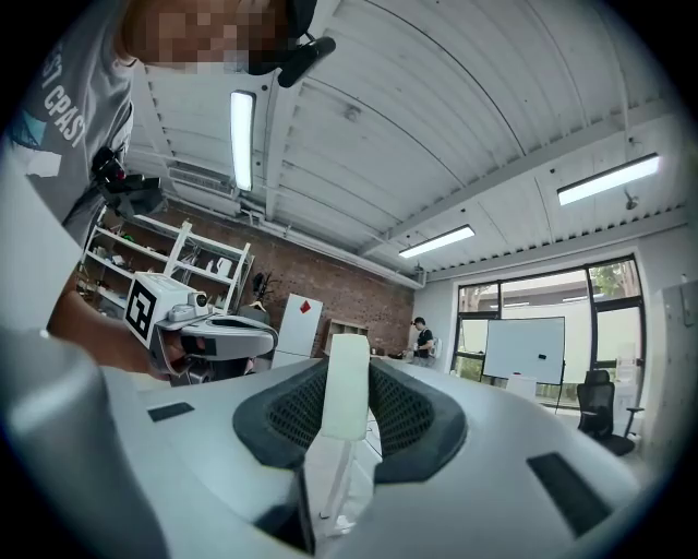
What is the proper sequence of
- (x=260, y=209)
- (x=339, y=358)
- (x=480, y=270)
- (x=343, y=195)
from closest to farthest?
(x=339, y=358) → (x=343, y=195) → (x=260, y=209) → (x=480, y=270)

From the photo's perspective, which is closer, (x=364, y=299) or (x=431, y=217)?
(x=431, y=217)

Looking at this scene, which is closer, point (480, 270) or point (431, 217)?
point (431, 217)

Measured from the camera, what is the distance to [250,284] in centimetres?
262.2

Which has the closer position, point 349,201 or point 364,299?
point 349,201

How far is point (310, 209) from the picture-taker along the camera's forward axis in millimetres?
2564

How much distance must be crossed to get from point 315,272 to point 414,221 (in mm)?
2026

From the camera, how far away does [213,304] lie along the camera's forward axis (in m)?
2.165

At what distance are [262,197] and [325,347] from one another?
2880mm

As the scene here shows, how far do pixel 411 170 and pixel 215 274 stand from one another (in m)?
2.795

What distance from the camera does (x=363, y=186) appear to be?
1.909 m

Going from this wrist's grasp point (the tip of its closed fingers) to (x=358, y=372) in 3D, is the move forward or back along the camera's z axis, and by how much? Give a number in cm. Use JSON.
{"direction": "back", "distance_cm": 1.9}

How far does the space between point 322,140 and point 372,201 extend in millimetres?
1023

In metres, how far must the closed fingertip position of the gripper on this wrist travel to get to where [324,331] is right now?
3.199

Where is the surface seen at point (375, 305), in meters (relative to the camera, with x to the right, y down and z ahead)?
(0.579, 0.555, 3.735)

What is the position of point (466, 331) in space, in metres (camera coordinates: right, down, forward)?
(2.572, 1.119, 3.157)

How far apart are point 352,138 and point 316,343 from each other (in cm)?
316.9

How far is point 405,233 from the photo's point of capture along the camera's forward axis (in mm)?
2343

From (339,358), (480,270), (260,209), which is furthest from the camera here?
(480,270)

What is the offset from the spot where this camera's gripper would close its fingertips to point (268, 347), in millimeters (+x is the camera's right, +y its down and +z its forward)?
(-80, 18, 53)

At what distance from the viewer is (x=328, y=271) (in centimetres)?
334.9

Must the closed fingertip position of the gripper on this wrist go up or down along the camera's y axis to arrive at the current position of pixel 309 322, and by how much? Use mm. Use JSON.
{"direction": "down", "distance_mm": 578}

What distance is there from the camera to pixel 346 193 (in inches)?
82.72

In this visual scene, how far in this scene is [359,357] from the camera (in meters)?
0.094

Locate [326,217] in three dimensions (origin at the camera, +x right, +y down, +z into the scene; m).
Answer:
(-0.410, -1.087, 2.726)

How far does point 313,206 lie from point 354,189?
817 mm

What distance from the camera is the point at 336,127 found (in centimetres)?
121.9
